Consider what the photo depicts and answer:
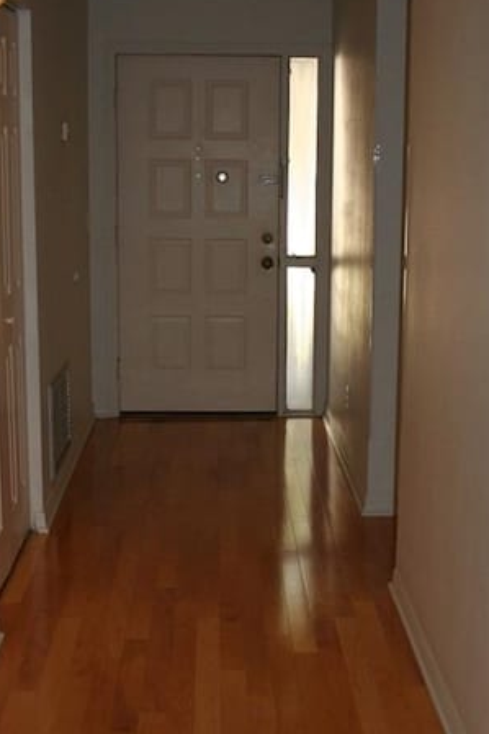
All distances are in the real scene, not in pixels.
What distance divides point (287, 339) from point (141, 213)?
112 centimetres

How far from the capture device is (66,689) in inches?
157

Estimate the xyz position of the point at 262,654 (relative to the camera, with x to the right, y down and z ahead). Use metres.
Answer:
(0.06, 0.91, 4.29)

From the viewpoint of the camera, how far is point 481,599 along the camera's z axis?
10.9 ft

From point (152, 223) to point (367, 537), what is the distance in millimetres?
2951

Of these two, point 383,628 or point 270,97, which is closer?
point 383,628

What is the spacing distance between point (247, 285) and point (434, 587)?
163 inches

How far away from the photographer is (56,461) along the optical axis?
6080 mm

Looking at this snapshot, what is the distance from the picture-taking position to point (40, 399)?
18.4ft

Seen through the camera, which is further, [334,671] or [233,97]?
[233,97]

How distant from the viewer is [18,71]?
5.31 m

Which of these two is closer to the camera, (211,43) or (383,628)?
(383,628)

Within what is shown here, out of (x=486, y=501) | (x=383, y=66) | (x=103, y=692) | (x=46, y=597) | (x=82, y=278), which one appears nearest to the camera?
(x=486, y=501)

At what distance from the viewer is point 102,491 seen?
628cm

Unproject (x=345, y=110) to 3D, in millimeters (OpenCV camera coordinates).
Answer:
(516, -1300, 7051)

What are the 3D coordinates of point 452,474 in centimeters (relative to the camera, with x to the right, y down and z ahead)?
(57, 30, 375)

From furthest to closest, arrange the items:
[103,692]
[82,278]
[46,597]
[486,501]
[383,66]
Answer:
1. [82,278]
2. [383,66]
3. [46,597]
4. [103,692]
5. [486,501]

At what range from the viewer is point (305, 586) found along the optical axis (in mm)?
4981

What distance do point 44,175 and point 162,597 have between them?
1.99 m

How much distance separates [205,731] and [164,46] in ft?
16.0

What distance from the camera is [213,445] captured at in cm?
727

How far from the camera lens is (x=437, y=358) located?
4038 mm

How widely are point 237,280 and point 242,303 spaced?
0.44 ft
